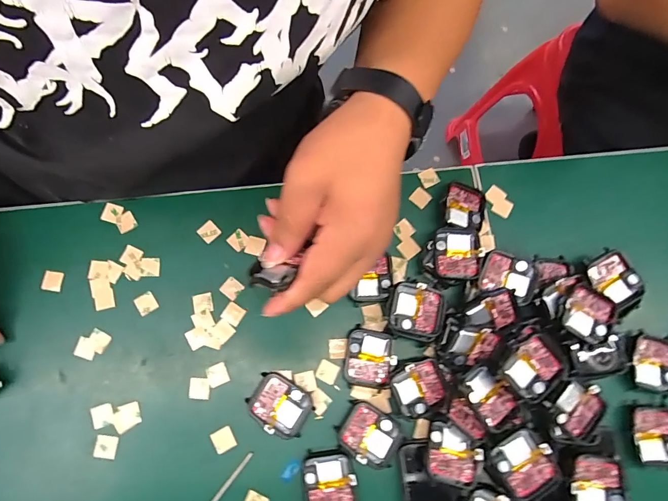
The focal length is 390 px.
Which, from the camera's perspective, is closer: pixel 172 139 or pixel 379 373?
pixel 172 139

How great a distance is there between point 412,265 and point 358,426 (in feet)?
0.443

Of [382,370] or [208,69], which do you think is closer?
[208,69]

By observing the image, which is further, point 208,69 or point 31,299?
point 31,299

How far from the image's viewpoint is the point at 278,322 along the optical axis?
1.051 ft

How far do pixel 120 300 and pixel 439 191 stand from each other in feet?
0.935

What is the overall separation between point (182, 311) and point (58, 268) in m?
0.110

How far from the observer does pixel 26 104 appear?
0.783 ft

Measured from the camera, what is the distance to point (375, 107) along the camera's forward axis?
25.0 centimetres

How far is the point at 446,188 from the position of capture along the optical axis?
34.9 cm

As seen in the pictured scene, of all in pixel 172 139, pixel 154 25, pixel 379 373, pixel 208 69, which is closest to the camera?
pixel 154 25

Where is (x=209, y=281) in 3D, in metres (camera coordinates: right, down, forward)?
(-0.104, 0.026, 0.321)

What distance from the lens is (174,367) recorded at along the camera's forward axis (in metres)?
0.303

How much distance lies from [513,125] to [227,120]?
1196 millimetres

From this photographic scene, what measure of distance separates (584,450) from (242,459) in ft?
0.819

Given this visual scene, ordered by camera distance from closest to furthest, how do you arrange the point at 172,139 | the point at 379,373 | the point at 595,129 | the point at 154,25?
the point at 154,25
the point at 172,139
the point at 379,373
the point at 595,129

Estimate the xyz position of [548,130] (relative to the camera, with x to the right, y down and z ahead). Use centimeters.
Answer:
(40.9, -23.0, 78.2)

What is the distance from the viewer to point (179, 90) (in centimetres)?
24.9

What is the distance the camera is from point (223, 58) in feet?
0.766

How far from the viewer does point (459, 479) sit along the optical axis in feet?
0.919

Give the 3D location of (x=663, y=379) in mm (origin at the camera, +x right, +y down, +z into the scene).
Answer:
(259, 102, 328)

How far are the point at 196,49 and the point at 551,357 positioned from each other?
0.315 meters

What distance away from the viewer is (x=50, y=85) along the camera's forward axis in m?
0.229
